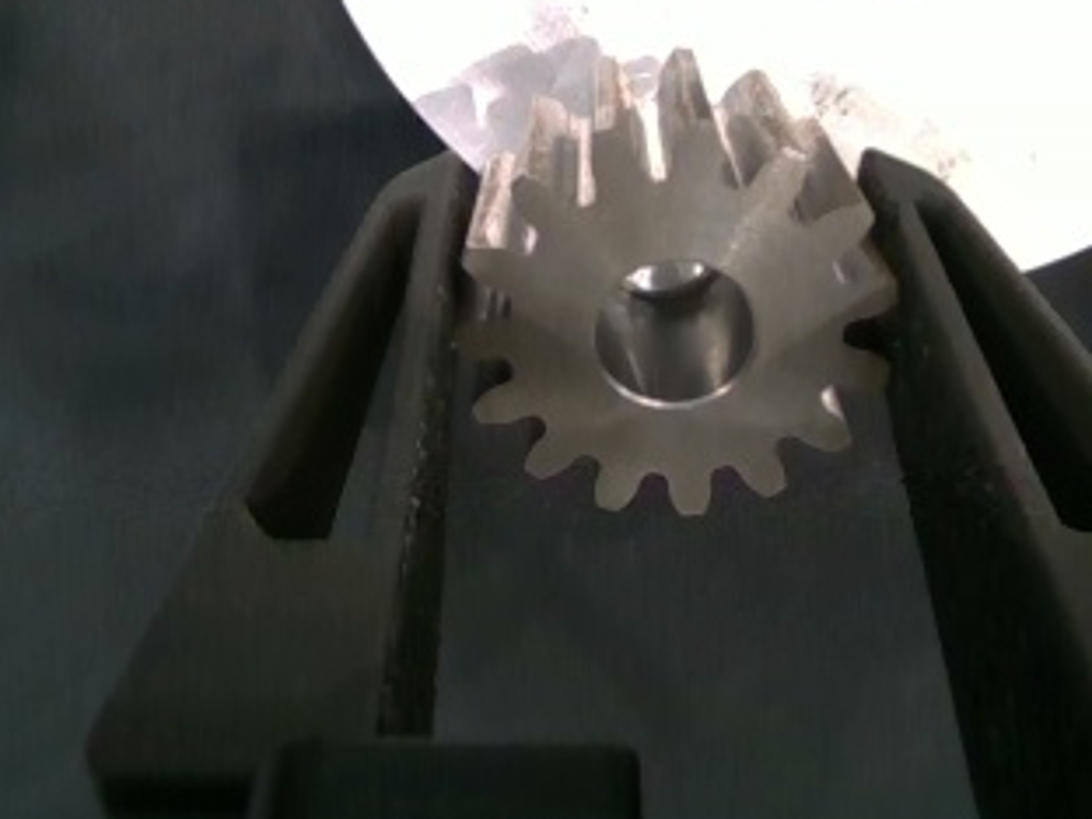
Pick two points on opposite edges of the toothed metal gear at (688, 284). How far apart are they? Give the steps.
True size ≈ 3.9 cm
Edges: (468, 269), (890, 298)
Apparent size = sqrt((890 - 468)^2 + (298 - 269)^2) = 423 px
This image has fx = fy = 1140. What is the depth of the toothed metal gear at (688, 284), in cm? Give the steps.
Depth = focal length * true size / apparent size = 1140 * 3.9 / 423 = 10.5 cm
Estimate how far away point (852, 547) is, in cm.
18.2
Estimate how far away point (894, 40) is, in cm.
14.0
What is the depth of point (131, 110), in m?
0.160
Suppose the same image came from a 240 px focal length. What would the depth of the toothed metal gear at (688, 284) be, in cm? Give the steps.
Depth = focal length * true size / apparent size = 240 * 3.9 / 423 = 2.2 cm
